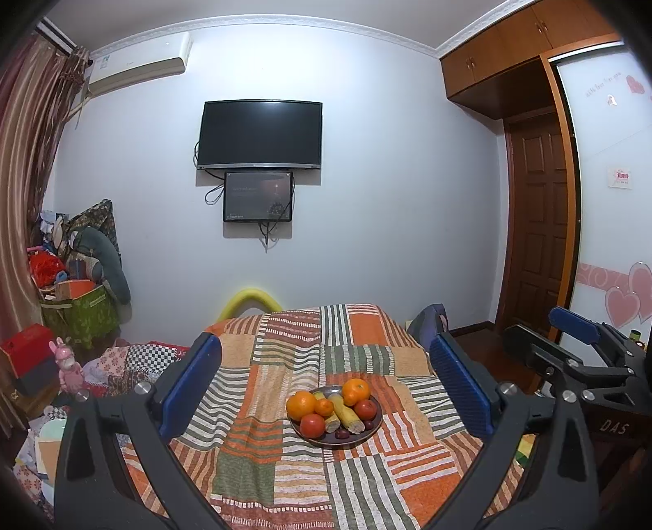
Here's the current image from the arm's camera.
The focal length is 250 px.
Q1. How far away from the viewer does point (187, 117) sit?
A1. I'd estimate 122 cm.

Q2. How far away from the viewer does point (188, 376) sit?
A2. I'd estimate 8 cm.

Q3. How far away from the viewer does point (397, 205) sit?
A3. I'd estimate 164 cm.

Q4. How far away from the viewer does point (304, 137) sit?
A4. I'd estimate 135 cm.

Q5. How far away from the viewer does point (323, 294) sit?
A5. I'd estimate 163 cm.

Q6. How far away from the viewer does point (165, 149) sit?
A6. I'd estimate 122 cm.

